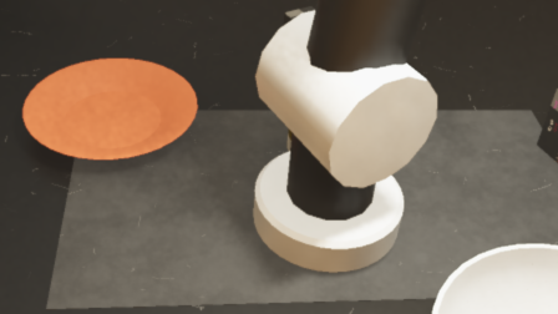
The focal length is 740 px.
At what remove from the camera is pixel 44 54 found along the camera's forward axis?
80.5 centimetres

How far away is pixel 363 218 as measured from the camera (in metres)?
0.591

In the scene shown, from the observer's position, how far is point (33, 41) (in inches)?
32.40

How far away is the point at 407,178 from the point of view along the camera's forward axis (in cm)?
68.5

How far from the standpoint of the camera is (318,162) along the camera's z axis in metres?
0.553

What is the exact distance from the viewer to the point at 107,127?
70.7cm

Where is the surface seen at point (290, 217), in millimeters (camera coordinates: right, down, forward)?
(9, 48, 586)

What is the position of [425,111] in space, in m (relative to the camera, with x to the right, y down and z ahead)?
(0.105, -0.033, 0.529)

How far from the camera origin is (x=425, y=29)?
2.963ft

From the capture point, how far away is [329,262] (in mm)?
579

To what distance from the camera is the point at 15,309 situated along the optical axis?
0.543 metres
